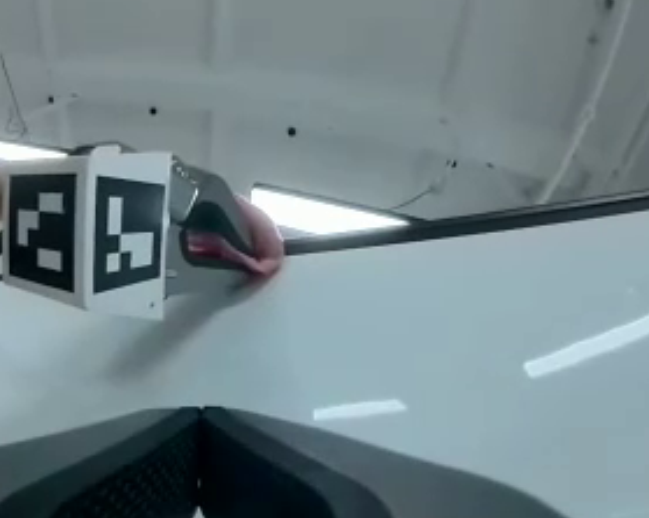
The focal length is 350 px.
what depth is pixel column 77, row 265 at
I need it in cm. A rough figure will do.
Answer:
11 cm
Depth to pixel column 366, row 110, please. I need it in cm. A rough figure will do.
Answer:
209 cm
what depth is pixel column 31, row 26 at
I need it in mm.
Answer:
1723 mm
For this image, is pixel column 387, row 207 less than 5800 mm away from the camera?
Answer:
yes
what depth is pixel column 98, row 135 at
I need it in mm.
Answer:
2385 mm
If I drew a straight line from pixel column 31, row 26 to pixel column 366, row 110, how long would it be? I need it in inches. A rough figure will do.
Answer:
102 in
